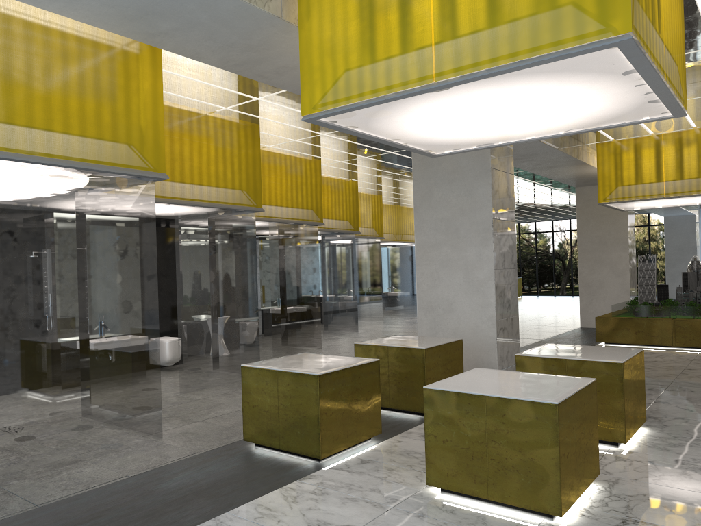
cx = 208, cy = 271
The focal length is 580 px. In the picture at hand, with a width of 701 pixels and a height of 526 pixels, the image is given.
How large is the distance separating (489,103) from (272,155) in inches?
413

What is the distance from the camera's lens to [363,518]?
570cm

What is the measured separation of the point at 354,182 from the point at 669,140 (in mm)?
9672

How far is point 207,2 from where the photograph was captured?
20.7 feet

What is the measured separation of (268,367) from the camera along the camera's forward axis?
7.83 meters

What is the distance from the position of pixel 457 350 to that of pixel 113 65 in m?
7.39

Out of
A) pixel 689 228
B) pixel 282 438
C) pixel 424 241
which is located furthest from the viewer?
pixel 689 228

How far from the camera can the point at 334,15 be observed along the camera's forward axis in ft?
20.6

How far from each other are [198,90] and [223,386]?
612cm

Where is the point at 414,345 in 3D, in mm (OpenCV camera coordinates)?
(3396, 1215, 9645)

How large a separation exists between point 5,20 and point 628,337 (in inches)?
713

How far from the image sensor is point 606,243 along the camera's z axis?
2176cm

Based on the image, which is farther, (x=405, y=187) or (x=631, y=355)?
(x=405, y=187)

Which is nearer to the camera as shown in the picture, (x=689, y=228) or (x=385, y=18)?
(x=385, y=18)

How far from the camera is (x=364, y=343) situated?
33.1 ft

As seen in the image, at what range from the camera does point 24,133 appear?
280 inches

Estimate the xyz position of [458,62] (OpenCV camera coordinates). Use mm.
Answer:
(2299, -1919, 5361)

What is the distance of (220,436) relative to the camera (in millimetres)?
8706

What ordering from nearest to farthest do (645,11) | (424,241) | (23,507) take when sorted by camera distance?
(645,11) < (23,507) < (424,241)

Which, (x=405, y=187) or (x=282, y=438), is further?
(x=405, y=187)

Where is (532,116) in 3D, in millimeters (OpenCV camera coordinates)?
(3755, -1803, 6765)

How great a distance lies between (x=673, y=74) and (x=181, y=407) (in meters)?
8.38

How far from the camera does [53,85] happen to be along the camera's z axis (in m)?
7.40
